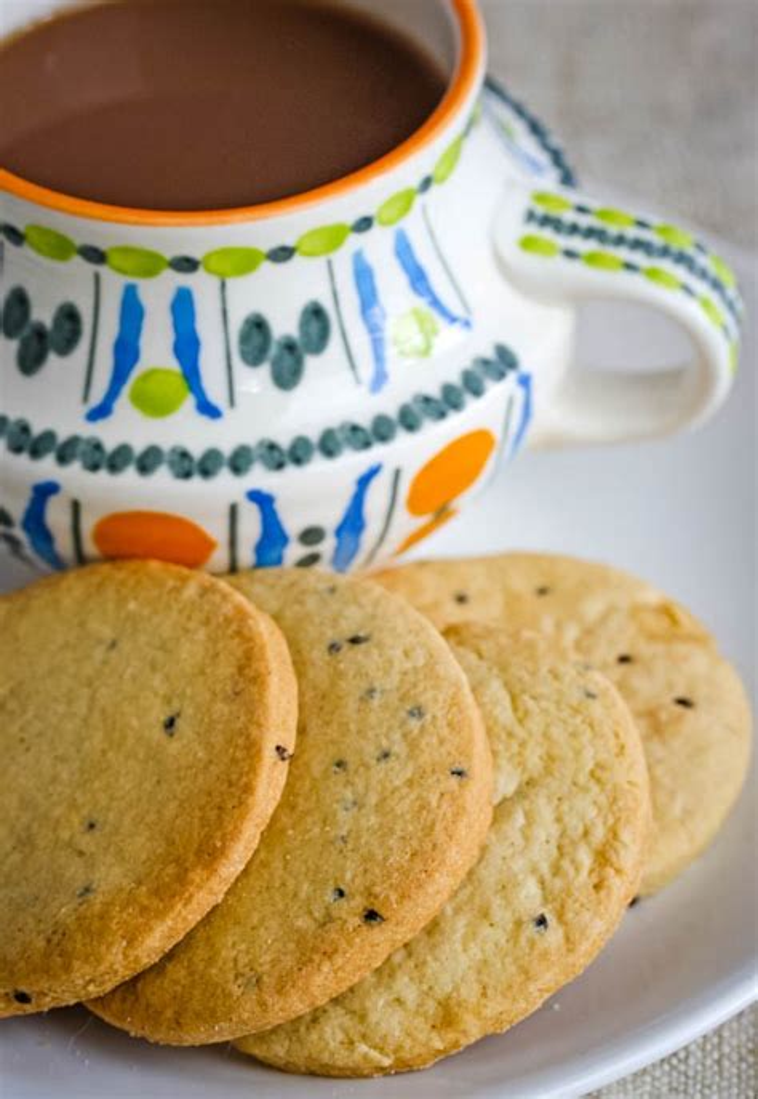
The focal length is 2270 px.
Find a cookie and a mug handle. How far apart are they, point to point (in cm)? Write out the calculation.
Cookie: at (335, 819), depth ≈ 32.4 cm
Mug handle: at (629, 271), depth ≈ 35.2 cm
Offset across the image ≈ 9.4 cm
Depth offset = 35.2 − 32.4 = 2.8 cm
Distance = √(offset across the image² + depth offset²) = √(9.4² + 2.8²) = 9.8 cm
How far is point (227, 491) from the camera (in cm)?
34.2
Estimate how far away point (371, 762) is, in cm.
32.8
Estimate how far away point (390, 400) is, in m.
0.35
